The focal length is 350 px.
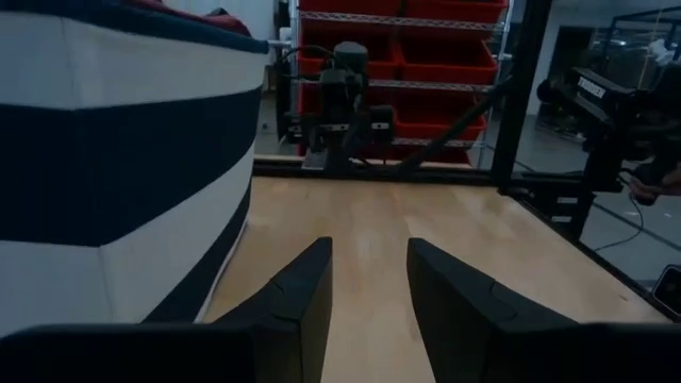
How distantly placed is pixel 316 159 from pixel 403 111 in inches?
63.37

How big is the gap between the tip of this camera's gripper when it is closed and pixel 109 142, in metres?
0.130

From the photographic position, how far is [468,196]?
699 millimetres

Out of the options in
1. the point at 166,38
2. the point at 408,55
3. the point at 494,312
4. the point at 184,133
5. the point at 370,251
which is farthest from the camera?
the point at 408,55

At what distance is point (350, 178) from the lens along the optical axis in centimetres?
76.3

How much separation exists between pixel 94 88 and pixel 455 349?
162 millimetres

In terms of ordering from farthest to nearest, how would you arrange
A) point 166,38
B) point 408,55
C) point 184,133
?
point 408,55, point 184,133, point 166,38

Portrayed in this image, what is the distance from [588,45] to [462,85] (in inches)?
155.16

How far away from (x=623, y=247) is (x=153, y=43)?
2957mm

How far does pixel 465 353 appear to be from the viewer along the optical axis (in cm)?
7.0

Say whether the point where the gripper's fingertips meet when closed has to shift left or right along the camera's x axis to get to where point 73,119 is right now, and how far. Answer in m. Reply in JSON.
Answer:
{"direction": "left", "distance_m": 0.119}

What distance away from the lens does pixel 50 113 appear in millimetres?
135

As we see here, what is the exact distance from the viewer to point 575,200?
0.787 metres

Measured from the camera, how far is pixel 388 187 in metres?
0.714

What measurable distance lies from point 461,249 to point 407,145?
1823 millimetres

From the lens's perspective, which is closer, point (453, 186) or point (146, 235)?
point (146, 235)

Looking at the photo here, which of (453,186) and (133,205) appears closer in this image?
(133,205)

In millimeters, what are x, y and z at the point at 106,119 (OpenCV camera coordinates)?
(-103, -33, 149)

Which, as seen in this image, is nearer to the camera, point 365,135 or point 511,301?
point 511,301

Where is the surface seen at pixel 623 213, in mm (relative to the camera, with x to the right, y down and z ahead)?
(2433, 158, 2962)

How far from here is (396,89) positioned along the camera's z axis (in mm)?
2159

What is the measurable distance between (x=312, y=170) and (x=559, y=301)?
0.516 m

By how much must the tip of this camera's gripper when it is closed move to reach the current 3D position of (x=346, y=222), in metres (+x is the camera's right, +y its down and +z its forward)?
(-0.005, 0.025, 0.437)

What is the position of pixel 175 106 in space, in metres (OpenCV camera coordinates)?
(-0.096, -0.050, 0.195)

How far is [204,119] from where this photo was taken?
0.776 ft

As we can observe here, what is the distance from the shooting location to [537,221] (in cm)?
59.5

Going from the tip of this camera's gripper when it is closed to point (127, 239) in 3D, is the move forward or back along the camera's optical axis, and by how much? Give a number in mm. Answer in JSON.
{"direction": "forward", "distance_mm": 69}
